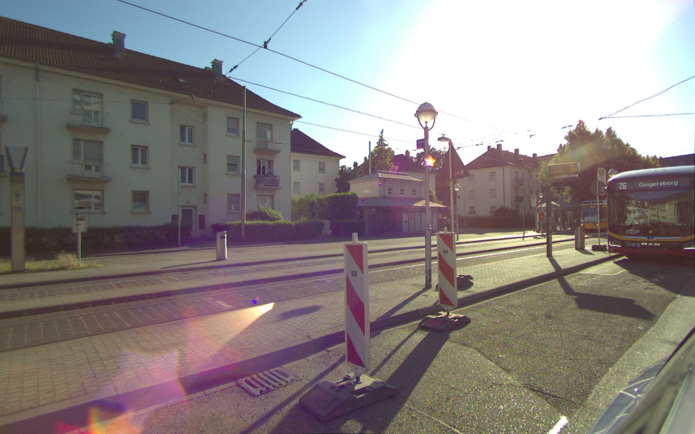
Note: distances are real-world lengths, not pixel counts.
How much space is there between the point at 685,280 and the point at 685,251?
13.4ft

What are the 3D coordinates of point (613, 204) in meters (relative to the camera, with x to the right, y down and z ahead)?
(9.90, -0.28, 13.17)

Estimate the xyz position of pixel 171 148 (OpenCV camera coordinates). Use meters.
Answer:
(-12.18, -4.40, 25.49)

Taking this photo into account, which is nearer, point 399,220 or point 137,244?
point 137,244

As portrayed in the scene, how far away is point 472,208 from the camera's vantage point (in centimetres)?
6549

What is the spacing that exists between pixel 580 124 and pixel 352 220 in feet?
135

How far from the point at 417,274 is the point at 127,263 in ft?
35.4

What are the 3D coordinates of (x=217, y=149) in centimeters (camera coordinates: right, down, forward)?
(-943, -459, 2708)

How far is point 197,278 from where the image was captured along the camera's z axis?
9114mm

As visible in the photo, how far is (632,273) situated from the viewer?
930cm

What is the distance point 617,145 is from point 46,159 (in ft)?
201

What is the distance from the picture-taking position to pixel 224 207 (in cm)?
2732

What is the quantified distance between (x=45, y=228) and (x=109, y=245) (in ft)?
9.18

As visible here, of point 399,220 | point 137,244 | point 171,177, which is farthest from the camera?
point 399,220

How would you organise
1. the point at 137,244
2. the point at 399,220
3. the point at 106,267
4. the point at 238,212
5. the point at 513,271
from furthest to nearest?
1. the point at 399,220
2. the point at 238,212
3. the point at 137,244
4. the point at 106,267
5. the point at 513,271

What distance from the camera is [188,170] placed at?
27.9m

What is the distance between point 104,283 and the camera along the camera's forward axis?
9.24 m

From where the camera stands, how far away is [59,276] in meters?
9.76

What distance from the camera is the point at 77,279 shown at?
970 centimetres

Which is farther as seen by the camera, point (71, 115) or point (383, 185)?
point (383, 185)

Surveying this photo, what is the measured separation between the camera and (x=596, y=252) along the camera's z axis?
13.7 m

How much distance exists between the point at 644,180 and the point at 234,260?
14.7m

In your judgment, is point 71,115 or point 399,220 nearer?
point 71,115
